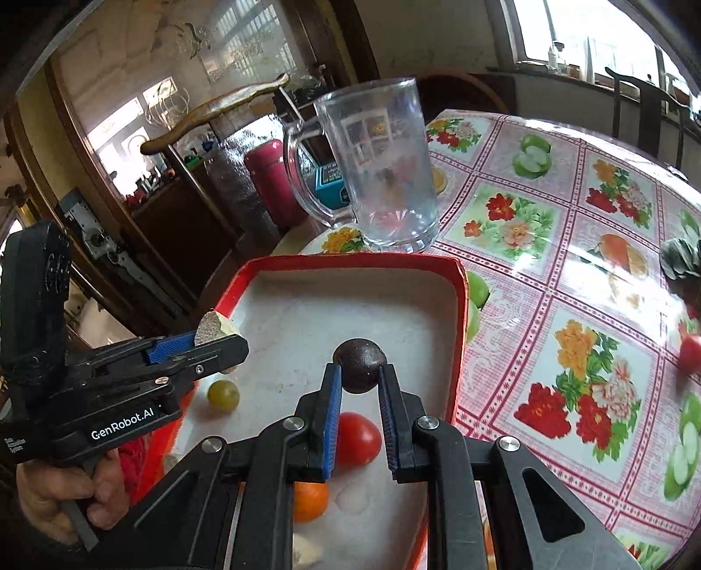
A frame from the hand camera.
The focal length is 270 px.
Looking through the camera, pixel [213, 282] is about 0.376 meters away.
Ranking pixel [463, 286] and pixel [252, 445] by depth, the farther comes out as pixel [463, 286].
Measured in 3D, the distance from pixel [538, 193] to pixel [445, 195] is 0.109 meters.
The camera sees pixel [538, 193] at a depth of 0.229 meters.
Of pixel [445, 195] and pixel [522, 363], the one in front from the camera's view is pixel [522, 363].
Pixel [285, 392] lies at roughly 0.187 meters from the camera.
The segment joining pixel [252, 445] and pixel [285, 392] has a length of 0.125 meters.
